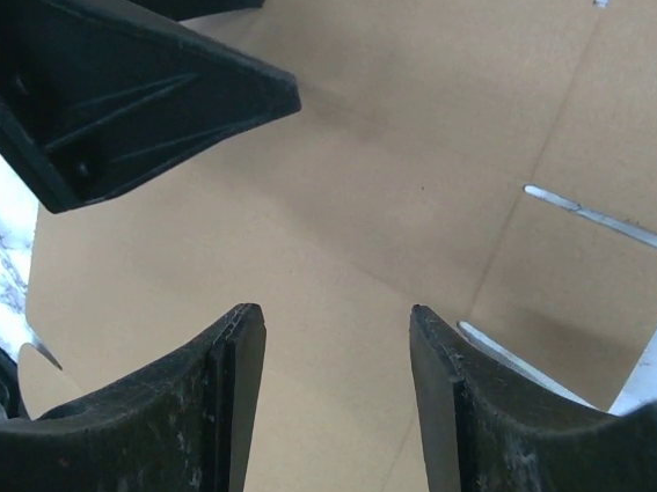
> How much farther into the scene does pixel (72, 369) lie than pixel (635, 76)? (Unit: inches) Leave out the unit.
8.9
> Estimate the real-world distance between pixel (583, 61) and pixel (488, 162). (Unit: inches) Leave out the unit.
1.8
> From the camera, how far is pixel (488, 162)? (Unit: inches) Leave out the unit.
7.2
